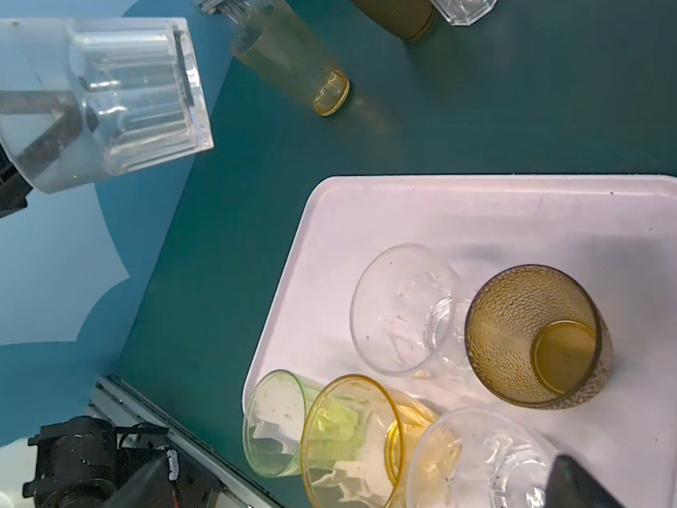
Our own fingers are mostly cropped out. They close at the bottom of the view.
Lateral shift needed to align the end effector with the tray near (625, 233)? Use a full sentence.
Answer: The sideways correction needed to align the end effector with the tray near (625, 233) is 19.3 centimetres to the right.
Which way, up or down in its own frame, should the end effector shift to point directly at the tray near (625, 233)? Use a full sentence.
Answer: In the gripper frame, pointing straight at the tray near (625, 233) requires the gripper to move down.
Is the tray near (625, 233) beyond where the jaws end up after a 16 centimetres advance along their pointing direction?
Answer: yes
